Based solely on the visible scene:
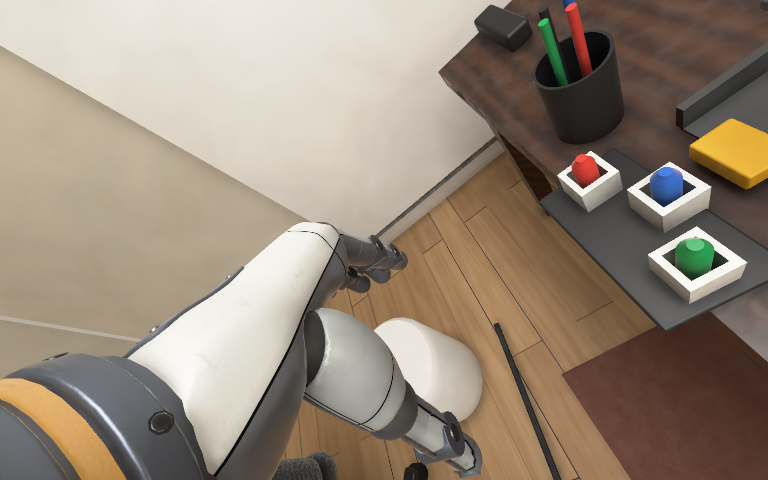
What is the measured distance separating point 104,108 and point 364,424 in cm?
135.5

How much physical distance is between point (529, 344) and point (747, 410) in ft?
1.71

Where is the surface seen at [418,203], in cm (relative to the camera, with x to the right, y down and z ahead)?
(18.2, -19.3, 166.8)

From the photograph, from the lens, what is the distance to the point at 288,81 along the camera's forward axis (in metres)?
1.03

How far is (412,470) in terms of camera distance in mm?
1147

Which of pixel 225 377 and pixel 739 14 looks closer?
pixel 225 377

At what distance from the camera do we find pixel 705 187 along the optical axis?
347mm

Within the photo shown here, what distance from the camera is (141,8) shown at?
81.5 centimetres

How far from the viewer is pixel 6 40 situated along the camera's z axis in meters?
0.79

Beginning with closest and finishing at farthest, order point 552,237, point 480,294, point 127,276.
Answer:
point 552,237 < point 480,294 < point 127,276

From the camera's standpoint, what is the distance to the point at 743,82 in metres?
0.40

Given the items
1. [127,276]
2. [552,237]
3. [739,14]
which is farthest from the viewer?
[127,276]

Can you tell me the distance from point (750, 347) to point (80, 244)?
75.46 inches

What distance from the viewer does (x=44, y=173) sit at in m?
1.09

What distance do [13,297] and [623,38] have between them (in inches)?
91.17

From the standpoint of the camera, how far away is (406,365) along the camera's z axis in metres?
1.01

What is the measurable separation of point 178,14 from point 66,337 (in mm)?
1835

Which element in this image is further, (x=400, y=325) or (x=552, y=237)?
(x=552, y=237)

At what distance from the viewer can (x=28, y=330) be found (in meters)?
1.61

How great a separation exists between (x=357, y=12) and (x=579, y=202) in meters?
0.88

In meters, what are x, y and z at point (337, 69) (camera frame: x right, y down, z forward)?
(-0.154, -0.563, 1.044)

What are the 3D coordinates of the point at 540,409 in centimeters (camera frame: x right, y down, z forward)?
(51.7, 56.0, 104.3)

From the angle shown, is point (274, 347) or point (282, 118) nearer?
point (274, 347)
